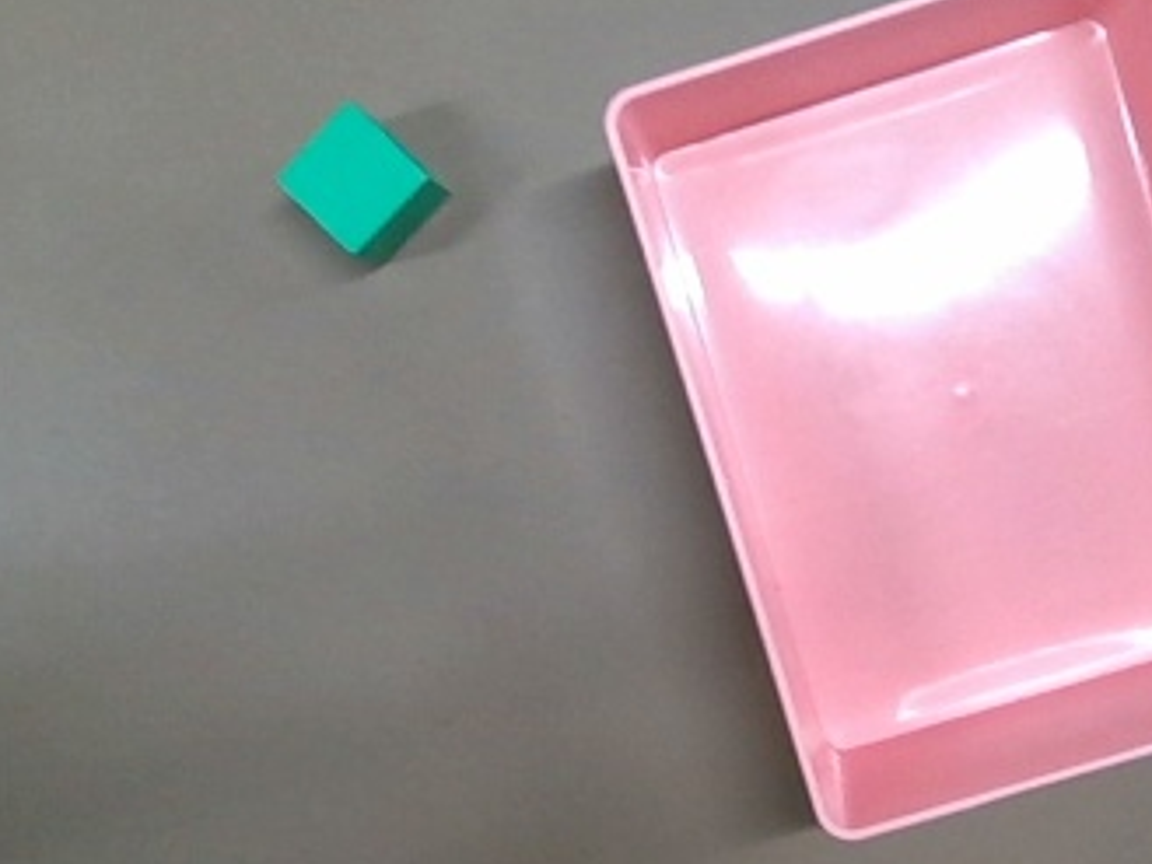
**Question:** If this image were displayed mirrored, would the pink plastic tray near (961,257) show up on the left or right half?
**Answer:** left

**Question:** In a smallest-to-largest lineup, would putting the pink plastic tray near (961,257) before the green cube near (372,194) be a mistake?
**Answer:** yes

**Question:** With a single light equally far from each, which of the green cube near (372,194) or the pink plastic tray near (961,257) would shade a bigger patch of the surface behind it?
**Answer:** the pink plastic tray

